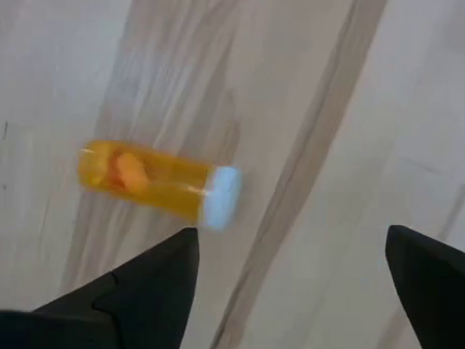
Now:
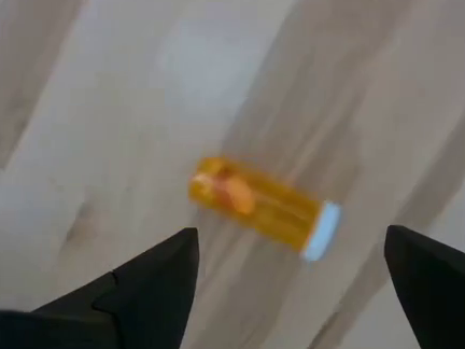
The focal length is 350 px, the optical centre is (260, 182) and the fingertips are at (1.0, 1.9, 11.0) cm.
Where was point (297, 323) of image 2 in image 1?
[210, 291]
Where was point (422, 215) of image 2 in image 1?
[311, 160]
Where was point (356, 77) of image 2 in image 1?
[221, 34]
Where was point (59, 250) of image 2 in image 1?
out of view
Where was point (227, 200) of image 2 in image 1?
[120, 181]
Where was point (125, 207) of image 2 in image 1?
[4, 206]
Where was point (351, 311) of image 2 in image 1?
[259, 270]
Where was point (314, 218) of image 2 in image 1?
[207, 184]
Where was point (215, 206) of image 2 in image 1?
[106, 188]
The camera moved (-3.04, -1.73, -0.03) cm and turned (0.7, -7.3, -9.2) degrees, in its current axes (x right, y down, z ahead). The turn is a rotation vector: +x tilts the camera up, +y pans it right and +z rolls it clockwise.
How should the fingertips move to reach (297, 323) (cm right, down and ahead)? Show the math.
In image 1: (210, 291)
Lens distortion: small
Corrected for the turn = (210, 291) rotated by (-0.7, 7.3, 9.2) degrees = (238, 288)
Shift in x = 238 - 297 = -59 px
Pixels from centre = 238 - 260 = -22 px
Depth = (focal length * move right - pixels from centre * move ahead) / shift = (350 * (-3.04) - (-22) * (-0.03)) / (-59) = (-1064 - 0.66) / (-59) = -1064.66 / (-59) = 18.0 cm
Right of the camera = (x - centre x) * depth / focal length = (297 - 260) * 18.0 / 350 = 1.9 cm
Down from the camera = (y - centre y) * depth / focal length = (323 - 182) * 18.0 / 350 = 7.3 cm
Offset = (right, down, depth) - fingertips = (1.9, 7.3, 18.0) - (1.0, 1.9, 11.0) = (0.9, 5.4, 7.0) cm
Between the fingers? no
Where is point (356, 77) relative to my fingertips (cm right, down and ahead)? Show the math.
In image 1: (221, 34)
Lens distortion: small
Corrected for the turn = (221, 34) rotated by (-0.7, 7.3, 9.2) degrees = (289, 39)
Shift in x = 289 - 356 = -67 px
Pixels from centre = 289 - 260 = 29 px
Depth = (focal length * move right - pixels from centre * move ahead) / shift = (350 * (-3.04) - 29 * (-0.03)) / (-67) = (-1064 - (-0.87)) / (-67) = -1063.13 / (-67) = 15.9 cm
Right of the camera = (x - centre x) * depth / focal length = (356 - 260) * 15.9 / 350 = 4.4 cm
Down from the camera = (y - centre y) * depth / focal length = (77 - 182) * 15.9 / 350 = -4.8 cm
Offset = (right, down, depth) - fingertips = (4.4, -4.8, 15.9) - (1.0, 1.9, 11.0) = (3.4, -6.7, 4.9) cm
Between the fingers? no
